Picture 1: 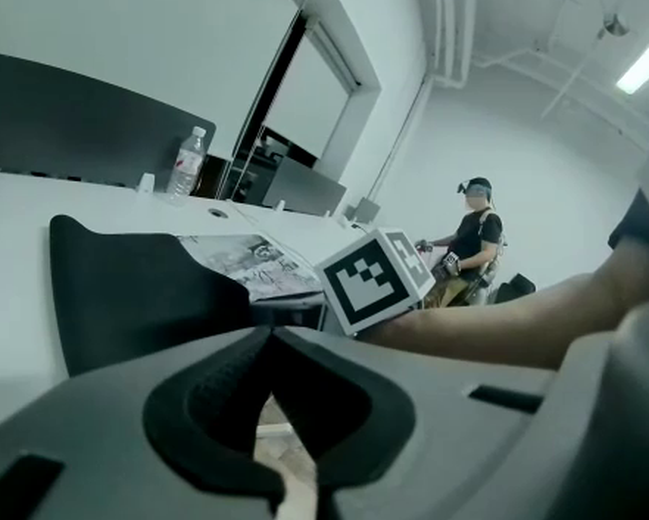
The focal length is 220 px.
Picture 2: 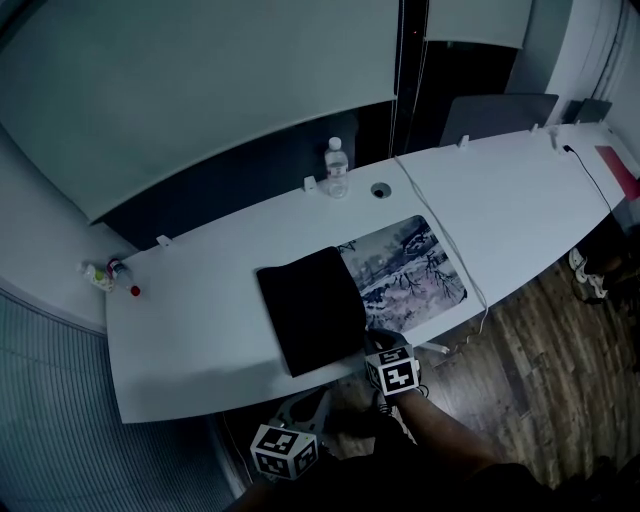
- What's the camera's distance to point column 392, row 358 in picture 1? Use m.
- It's roughly 0.08 m from the lens.
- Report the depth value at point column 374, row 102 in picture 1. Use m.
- The depth is 1.40 m.
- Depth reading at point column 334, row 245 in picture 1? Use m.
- Estimated at 1.00 m.
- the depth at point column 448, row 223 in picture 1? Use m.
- It's about 2.66 m away.
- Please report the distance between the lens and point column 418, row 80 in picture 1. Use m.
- Roughly 2.06 m from the viewpoint.
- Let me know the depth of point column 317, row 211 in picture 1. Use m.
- About 1.39 m from the camera.
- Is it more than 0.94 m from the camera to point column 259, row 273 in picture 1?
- no
